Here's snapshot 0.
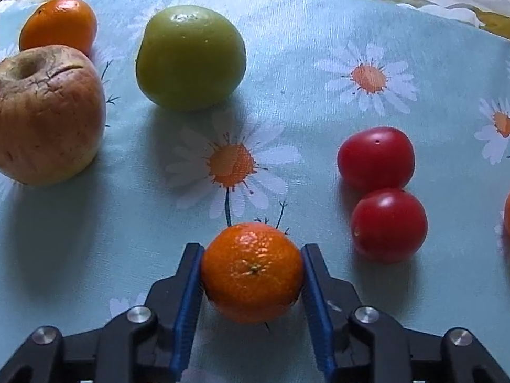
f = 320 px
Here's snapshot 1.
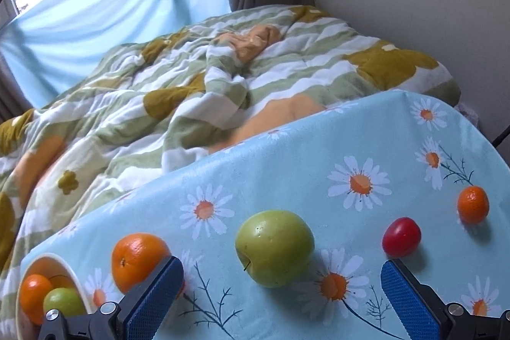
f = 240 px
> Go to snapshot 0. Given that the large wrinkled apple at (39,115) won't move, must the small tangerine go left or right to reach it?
left
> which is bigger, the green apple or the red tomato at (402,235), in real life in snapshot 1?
the green apple
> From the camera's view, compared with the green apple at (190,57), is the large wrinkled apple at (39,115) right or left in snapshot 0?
left
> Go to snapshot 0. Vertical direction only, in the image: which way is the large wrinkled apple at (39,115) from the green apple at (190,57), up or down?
down
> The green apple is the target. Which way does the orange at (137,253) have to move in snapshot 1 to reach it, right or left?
right
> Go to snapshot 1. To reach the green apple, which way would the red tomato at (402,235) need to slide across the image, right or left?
left
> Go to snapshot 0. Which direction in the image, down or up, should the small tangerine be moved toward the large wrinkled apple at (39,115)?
up
